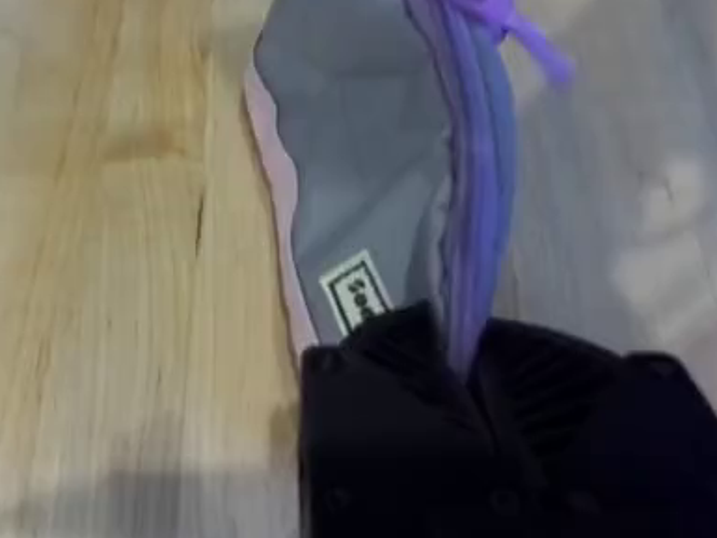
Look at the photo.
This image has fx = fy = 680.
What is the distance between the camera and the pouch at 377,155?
The z-distance from the camera to the pouch at 377,155 is 22.4 centimeters.

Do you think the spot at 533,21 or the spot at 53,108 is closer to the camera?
Between the spot at 533,21 and the spot at 53,108, the one that comes first in depth is the spot at 53,108.

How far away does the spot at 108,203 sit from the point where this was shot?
Looking through the camera, the spot at 108,203 is about 29.3 centimeters away.

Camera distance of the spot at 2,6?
The depth at the spot at 2,6 is 32.9 centimeters.

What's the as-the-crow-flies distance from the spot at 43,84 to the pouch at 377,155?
Between the spot at 43,84 and the pouch at 377,155, the distance is 18.8 centimeters.

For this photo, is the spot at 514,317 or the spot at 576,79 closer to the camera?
Looking at the spot at 514,317 and the spot at 576,79, the camera sits closer to the spot at 514,317.

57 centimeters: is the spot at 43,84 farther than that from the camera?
No

